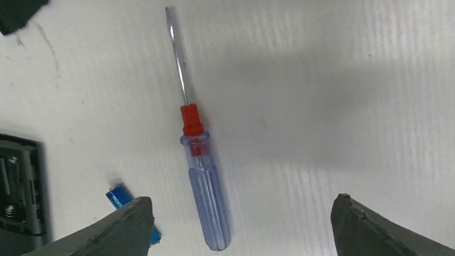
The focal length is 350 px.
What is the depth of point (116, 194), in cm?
21.1
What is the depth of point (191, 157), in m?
0.194
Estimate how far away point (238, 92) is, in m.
0.178
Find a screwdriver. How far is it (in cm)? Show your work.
Position in the image: (205, 179)
Edge pixels: (166, 7), (220, 250)
Span in the image = sqrt((220 - 166)**2 + (250 - 7)**2) = 249 px
Physical span ~ 13.7 cm
Depth = focal length * physical span / span in the image = 350 * 13.7 / 249 = 19.3 cm
